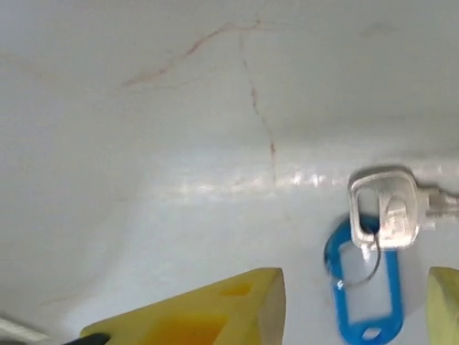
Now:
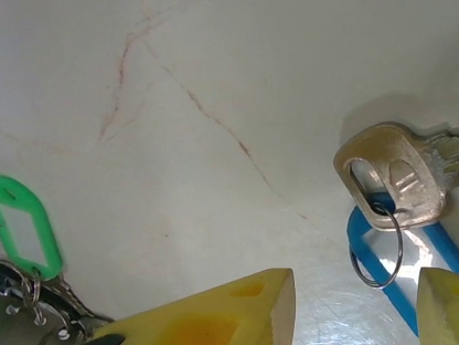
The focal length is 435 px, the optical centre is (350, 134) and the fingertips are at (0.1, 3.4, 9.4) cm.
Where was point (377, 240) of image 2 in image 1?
[347, 252]
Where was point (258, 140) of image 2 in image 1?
[290, 146]
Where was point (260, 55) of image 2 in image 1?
[336, 89]
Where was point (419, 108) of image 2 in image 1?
[423, 163]
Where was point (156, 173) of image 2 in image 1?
[161, 139]
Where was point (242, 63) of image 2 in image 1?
[317, 87]
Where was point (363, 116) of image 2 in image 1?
[383, 155]
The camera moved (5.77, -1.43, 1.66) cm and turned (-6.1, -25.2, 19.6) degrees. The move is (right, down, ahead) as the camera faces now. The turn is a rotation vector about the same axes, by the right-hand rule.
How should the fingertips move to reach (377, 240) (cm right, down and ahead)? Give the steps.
Same point in image 1: (347, 252)
Lens distortion: small
With the camera's turn undone = (347, 252) rotated by (6.1, 25.2, -19.6) degrees = (583, 173)
Shift in x = 583 - 377 = 206 px
Pixels from centre = 583 - 350 = 233 px
Depth = (focal length · move right - pixels from centre · move ahead) / shift = (435 · 5.77 - 233 · 1.66) / 206 = (2509.95 - 386.78) / 206 = 2123.17 / 206 = 10.3 cm
Right of the camera = (x - centre x) · depth / focal length = (377 - 350) · 10.3 / 435 = 0.6 cm
Down from the camera = (y - centre y) · depth / focal length = (240 - 134) · 10.3 / 435 = 2.5 cm
From the fingertips = (right, down, depth) - fingertips = (0.6, 2.5, 10.3) - (0.1, 3.4, 9.4) = (0.5, -0.9, 0.9) cm
Would the fingertips close on that exact spot? maybe
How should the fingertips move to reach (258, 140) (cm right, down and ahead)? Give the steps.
Same point in image 1: (290, 146)
Lens distortion: small
With the camera's turn undone = (290, 146) rotated by (6.1, 25.2, -19.6) degrees = (482, 86)
Shift in x = 482 - 258 = 224 px
Pixels from centre = 482 - 350 = 132 px
Depth = (focal length · move right - pixels from centre · move ahead) / shift = (435 · 5.77 - 132 · 1.66) / 224 = (2509.95 - 219.12) / 224 = 2290.83 / 224 = 10.2 cm
Right of the camera = (x - centre x) · depth / focal length = (258 - 350) · 10.2 / 435 = -2.2 cm
Down from the camera = (y - centre y) · depth / focal length = (140 - 134) · 10.2 / 435 = 0.1 cm
From the fingertips = (right, down, depth) - fingertips = (-2.2, 0.1, 10.2) - (0.1, 3.4, 9.4) = (-2.3, -3.3, 0.8) cm
Would the fingertips close on that exact spot? no
